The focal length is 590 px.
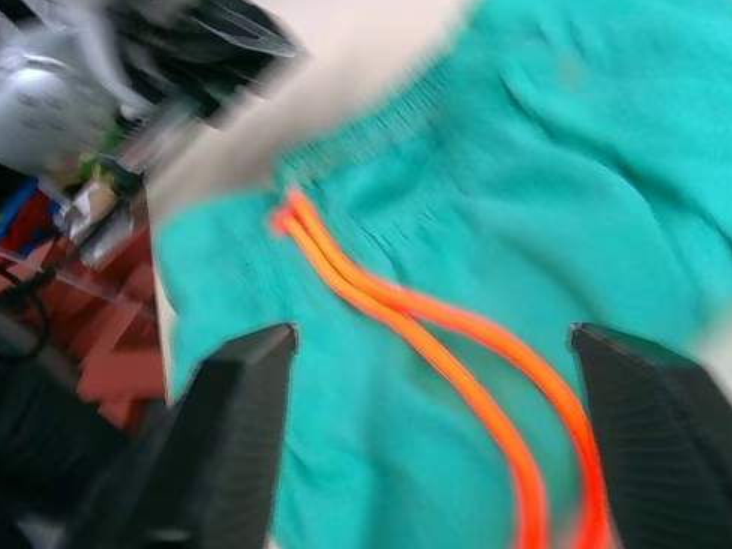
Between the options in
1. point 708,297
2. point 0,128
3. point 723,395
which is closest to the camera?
point 723,395

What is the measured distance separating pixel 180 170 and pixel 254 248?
0.732ft

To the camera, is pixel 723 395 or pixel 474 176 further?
pixel 474 176

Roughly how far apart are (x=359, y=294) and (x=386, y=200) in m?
0.055

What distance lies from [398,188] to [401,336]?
0.082 meters

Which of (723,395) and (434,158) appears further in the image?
(434,158)

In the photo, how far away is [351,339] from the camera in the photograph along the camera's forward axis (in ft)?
0.632

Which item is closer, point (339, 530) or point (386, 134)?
point (339, 530)

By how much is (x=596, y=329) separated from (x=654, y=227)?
0.198 feet

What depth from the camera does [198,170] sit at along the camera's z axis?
43.2cm

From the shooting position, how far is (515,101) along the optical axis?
0.218 m

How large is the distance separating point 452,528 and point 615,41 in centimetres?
17.1

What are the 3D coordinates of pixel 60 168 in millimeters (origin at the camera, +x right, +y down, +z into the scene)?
(-165, -57, 328)

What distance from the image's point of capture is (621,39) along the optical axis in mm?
200

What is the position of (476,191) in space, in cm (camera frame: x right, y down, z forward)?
(3.8, -2.8, 20.1)

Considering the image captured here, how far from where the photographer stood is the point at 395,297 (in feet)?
0.617

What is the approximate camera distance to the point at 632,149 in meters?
0.165

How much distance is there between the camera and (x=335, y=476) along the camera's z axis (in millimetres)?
162

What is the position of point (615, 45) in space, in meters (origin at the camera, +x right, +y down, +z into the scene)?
(0.087, -0.080, 0.201)

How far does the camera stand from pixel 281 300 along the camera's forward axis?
22.8 cm

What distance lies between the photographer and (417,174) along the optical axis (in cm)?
23.8

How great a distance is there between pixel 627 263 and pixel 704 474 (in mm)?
90

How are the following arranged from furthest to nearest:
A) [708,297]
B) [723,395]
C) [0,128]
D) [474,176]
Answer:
[0,128]
[474,176]
[708,297]
[723,395]
